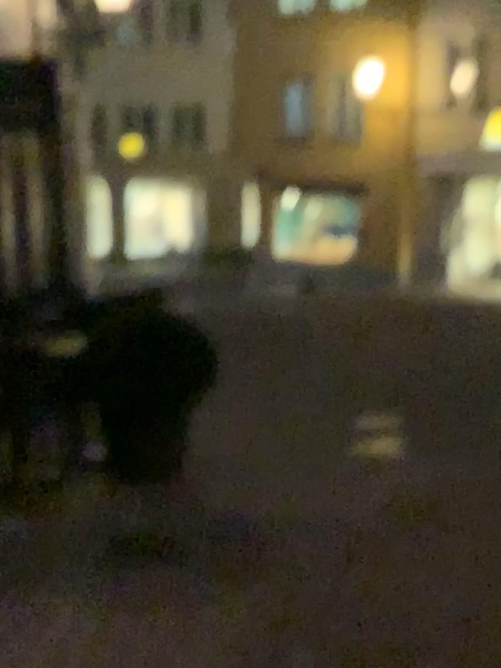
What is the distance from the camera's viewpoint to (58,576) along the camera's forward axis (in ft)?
13.7

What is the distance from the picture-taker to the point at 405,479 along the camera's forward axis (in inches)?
190

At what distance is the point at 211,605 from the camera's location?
3923mm

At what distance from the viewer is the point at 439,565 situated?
3989 millimetres

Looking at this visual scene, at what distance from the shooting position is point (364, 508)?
4.57 m
